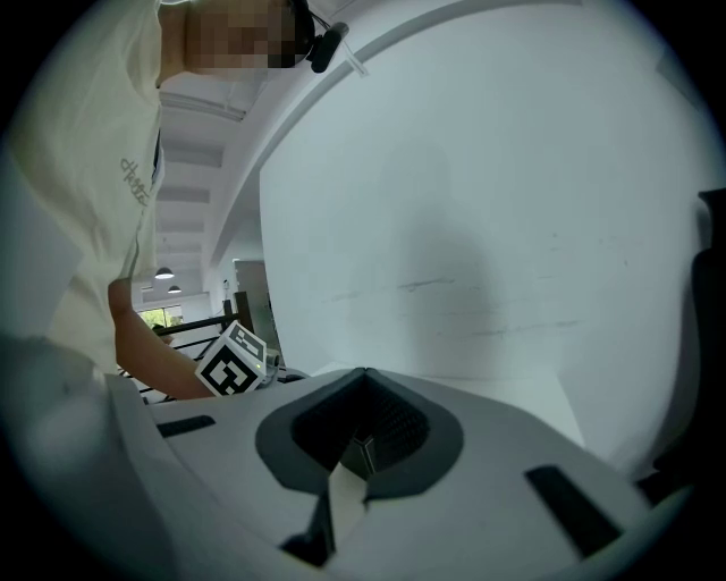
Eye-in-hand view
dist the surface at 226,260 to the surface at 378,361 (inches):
172.9
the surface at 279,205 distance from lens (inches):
33.7
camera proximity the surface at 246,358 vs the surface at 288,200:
surface at 246,358
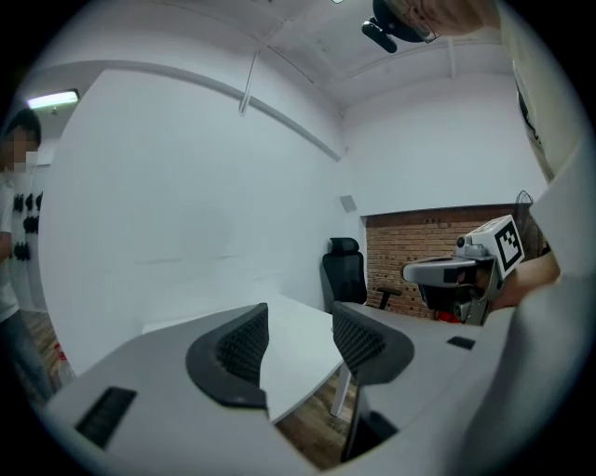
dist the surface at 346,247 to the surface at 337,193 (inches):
24.8
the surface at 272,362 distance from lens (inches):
13.1
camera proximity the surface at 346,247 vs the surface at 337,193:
surface at 346,247
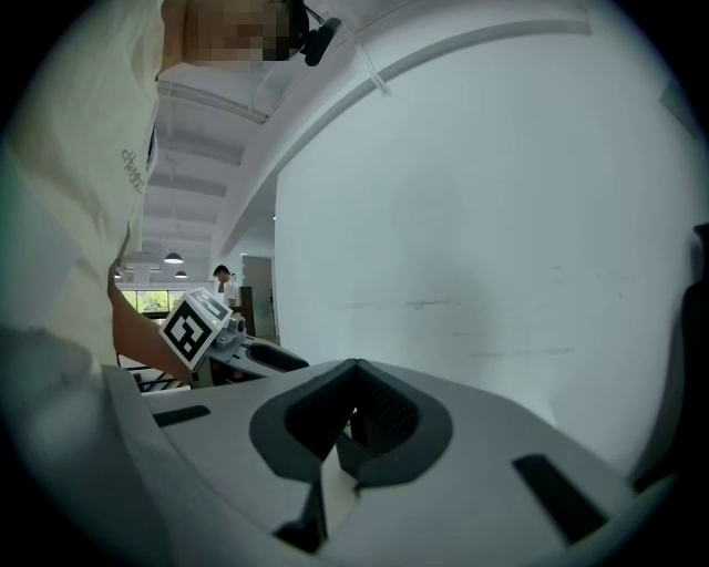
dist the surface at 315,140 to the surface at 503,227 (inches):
41.6
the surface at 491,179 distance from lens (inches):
13.0
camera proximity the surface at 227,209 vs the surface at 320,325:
surface at 320,325
